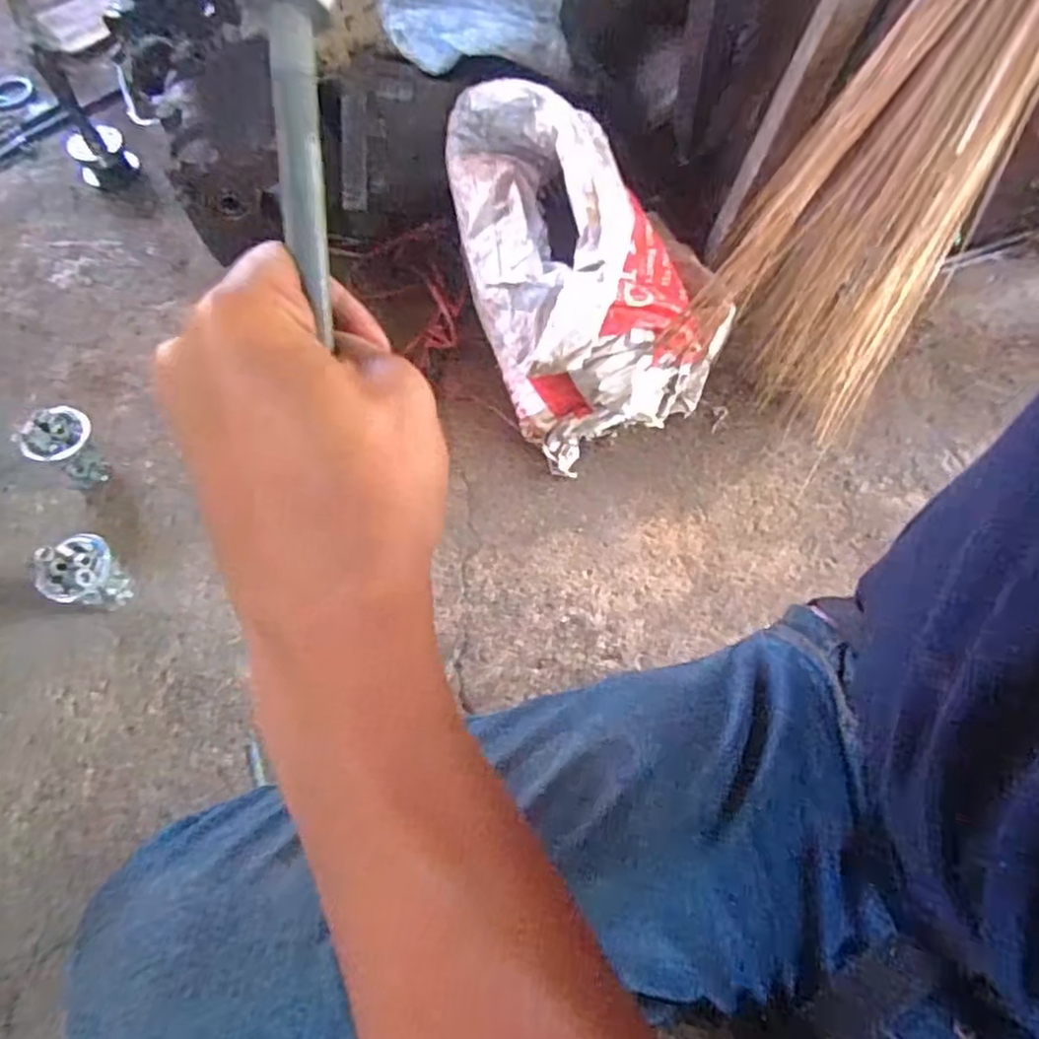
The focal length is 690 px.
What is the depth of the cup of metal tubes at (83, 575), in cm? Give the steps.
Edge pixels: (32, 581), (131, 581)
Real size ~ 11.0 cm
Size in pixels = 131 - 32 = 99 px
Depth = focal length * real size / size in pixels = 690 * 11.0 / 99 = 76.7 cm
